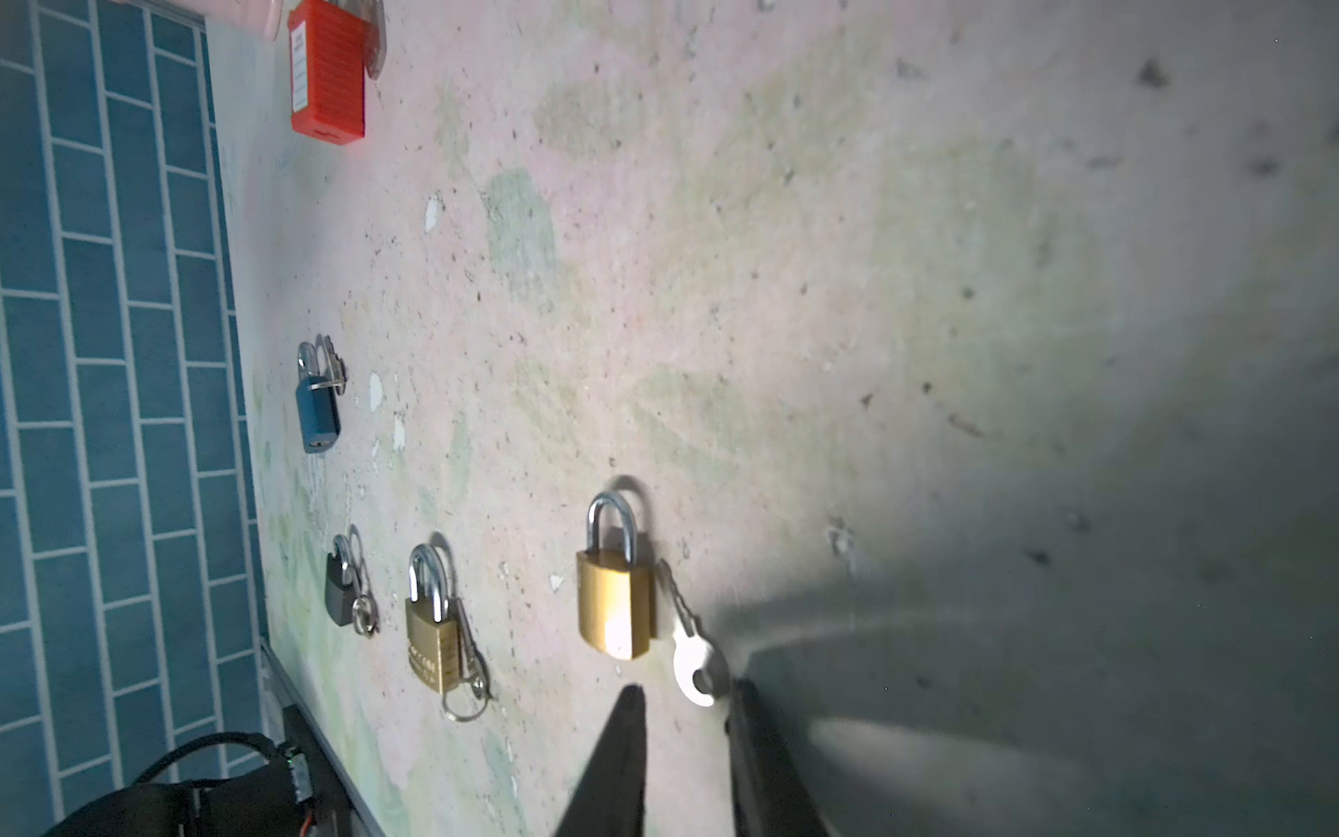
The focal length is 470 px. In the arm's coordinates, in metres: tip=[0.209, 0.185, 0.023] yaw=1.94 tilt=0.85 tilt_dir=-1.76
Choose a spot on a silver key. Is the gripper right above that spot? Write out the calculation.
Silver key: at (692, 653)
Going straight down, the gripper lands at: (704, 688)
Error right in the image: about -0.004 m
Error up in the image: about 0.006 m
Image right, in the arm's axes = (cos(yaw), sin(yaw)) = (cos(1.94), sin(1.94)) = (-0.361, 0.933)
Image up, in the arm's axes = (-sin(yaw), cos(yaw)) = (-0.933, -0.361)
Move = error right * image right + error up * image up = -0.004 * (-0.361, 0.933) + 0.006 * (-0.933, -0.361) = (-0.004, -0.006) m
Goal = tip + move = (0.209, 0.185) + (-0.004, -0.006) = (0.205, 0.179) m
Distance to move = sqrt((-0.004)^2 + (-0.006)^2) = 0.007 m
Lined up (within 0.02 m)? 0.007 < 0.02, so yes
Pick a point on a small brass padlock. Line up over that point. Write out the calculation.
Small brass padlock: at (614, 605)
Going straight down, the gripper lands at: (704, 688)
Error right in the image: about -0.020 m
Error up in the image: about 0.014 m
Image right, in the arm's axes = (cos(yaw), sin(yaw)) = (cos(1.94), sin(1.94)) = (-0.361, 0.933)
Image up, in the arm's axes = (-sin(yaw), cos(yaw)) = (-0.933, -0.361)
Move = error right * image right + error up * image up = -0.020 * (-0.361, 0.933) + 0.014 * (-0.933, -0.361) = (-0.006, -0.024) m
Goal = tip + move = (0.209, 0.185) + (-0.006, -0.024) = (0.203, 0.161) m
Distance to move = sqrt((-0.006)^2 + (-0.024)^2) = 0.025 m
Lined up already (within 0.02 m)? 0.025 >= 0.02, so no
